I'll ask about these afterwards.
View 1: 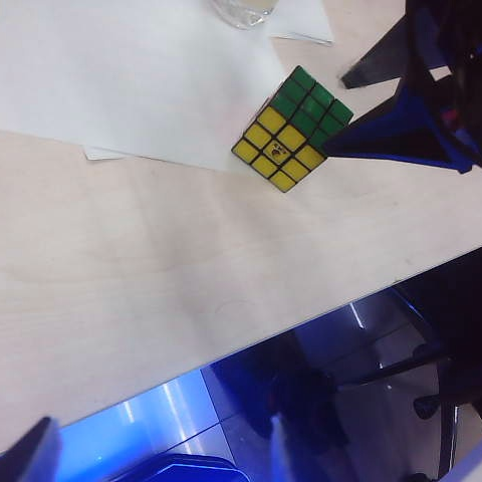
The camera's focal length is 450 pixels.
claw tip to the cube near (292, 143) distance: 10.5 inches.
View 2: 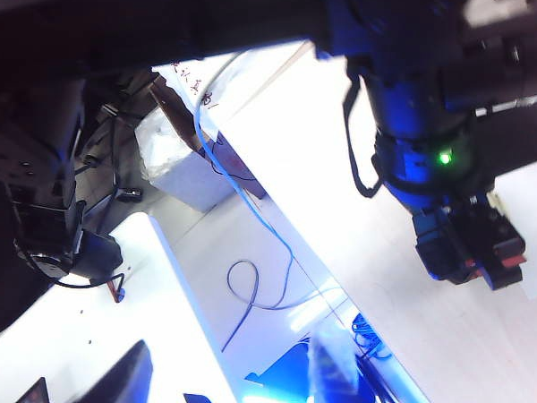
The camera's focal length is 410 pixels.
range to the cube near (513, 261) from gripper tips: 8.1 inches.
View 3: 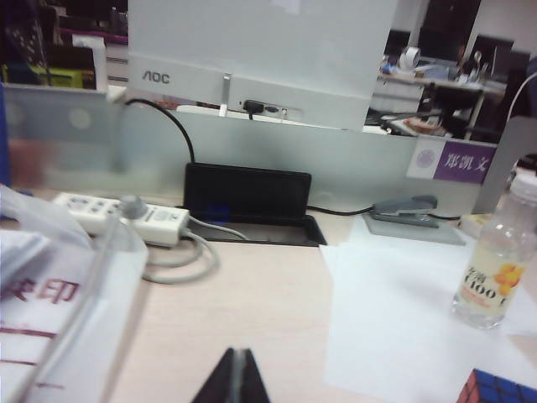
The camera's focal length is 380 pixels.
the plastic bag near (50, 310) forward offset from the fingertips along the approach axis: 8.3 inches.
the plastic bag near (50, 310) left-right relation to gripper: Left.
